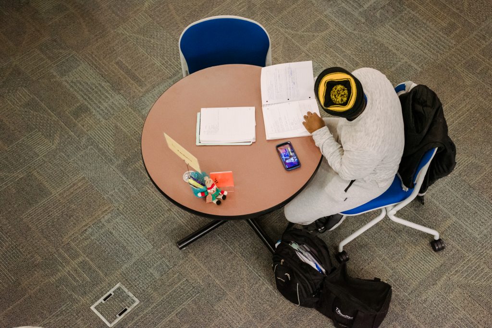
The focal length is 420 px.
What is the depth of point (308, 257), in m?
2.27
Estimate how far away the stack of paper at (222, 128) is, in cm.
192.3
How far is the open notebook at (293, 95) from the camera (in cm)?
195.9
